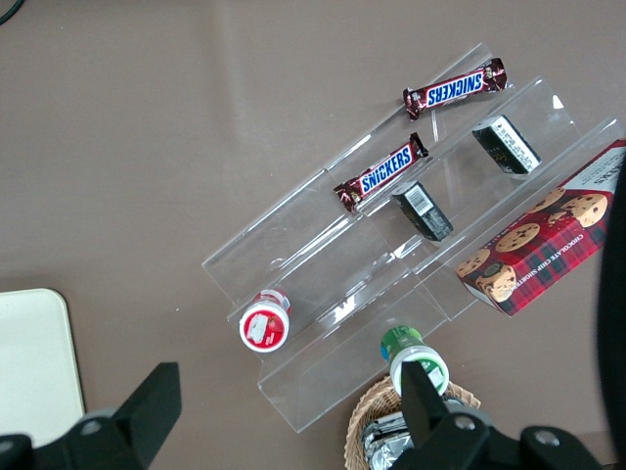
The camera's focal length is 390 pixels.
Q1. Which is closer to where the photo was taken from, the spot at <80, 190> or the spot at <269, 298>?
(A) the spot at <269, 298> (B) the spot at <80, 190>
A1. (A) the spot at <269, 298>

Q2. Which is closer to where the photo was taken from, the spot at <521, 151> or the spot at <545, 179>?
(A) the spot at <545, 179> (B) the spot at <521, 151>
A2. (B) the spot at <521, 151>

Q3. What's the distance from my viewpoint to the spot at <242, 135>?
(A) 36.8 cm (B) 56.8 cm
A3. (B) 56.8 cm

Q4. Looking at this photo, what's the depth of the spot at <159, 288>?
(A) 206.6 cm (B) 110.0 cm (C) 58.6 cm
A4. (C) 58.6 cm

